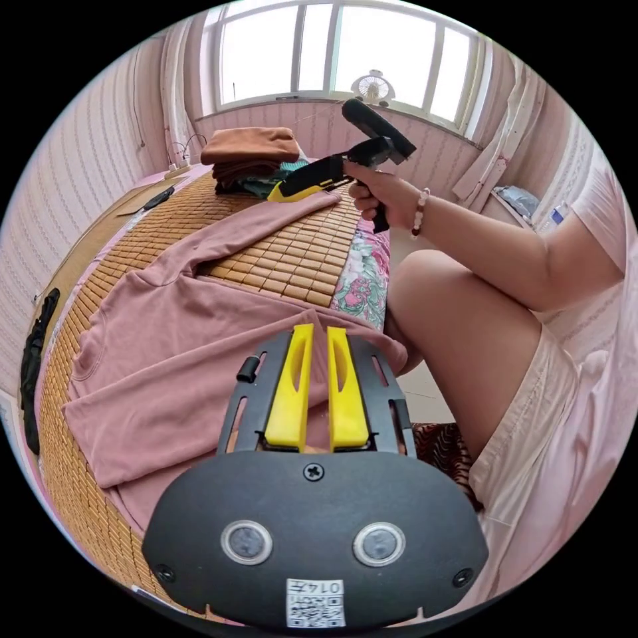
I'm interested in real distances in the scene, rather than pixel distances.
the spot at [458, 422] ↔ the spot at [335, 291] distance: 28.1 cm
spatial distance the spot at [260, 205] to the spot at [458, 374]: 53.3 cm
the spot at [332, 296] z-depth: 28.9 cm
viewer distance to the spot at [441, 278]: 24.0 cm
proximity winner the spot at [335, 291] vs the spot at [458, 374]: the spot at [458, 374]
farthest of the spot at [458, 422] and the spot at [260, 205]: the spot at [260, 205]
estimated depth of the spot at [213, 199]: 45.2 cm
